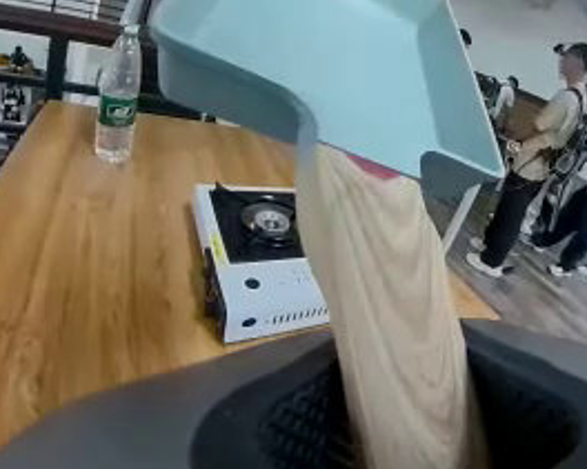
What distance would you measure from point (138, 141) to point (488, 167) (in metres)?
0.991

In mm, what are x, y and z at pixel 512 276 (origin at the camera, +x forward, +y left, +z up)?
(2236, -1628, -398)

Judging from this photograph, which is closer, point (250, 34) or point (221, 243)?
point (250, 34)

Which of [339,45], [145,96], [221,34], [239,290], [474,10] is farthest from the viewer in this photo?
[474,10]

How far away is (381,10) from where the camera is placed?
7.98 inches

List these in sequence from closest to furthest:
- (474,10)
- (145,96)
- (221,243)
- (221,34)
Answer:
1. (221,34)
2. (221,243)
3. (145,96)
4. (474,10)

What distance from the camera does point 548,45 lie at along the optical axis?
10.500 ft

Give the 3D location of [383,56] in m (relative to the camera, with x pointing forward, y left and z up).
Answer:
(0.185, -0.052, 0.111)

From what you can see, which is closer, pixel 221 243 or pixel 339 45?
pixel 339 45

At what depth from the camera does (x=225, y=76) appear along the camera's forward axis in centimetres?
11.2

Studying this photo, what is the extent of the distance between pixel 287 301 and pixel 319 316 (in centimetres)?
7.2

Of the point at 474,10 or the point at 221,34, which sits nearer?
the point at 221,34

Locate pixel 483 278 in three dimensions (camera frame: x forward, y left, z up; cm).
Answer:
(214.8, -130.7, -36.8)

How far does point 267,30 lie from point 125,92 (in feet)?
2.341

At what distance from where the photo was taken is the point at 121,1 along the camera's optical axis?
470.6 centimetres

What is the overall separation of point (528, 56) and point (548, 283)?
3.452m

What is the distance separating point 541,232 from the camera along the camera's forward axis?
253.0 centimetres

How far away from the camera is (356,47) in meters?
0.180

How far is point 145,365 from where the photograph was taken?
0.474m

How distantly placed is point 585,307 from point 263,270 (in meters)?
2.773

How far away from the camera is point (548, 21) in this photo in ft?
10.244

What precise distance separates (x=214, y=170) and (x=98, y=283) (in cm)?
46.3

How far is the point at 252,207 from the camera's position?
686 millimetres
